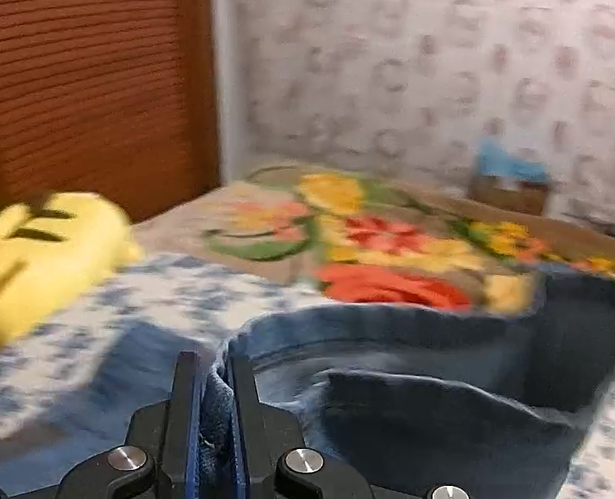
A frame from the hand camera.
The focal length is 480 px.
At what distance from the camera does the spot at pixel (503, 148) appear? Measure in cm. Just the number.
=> 195.2
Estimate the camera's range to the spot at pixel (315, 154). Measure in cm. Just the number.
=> 232.6
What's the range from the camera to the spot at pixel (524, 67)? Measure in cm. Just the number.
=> 176.9
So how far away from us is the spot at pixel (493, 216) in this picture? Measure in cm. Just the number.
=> 137.5
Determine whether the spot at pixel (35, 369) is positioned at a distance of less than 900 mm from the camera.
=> Yes
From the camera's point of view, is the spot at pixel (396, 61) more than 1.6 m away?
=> Yes
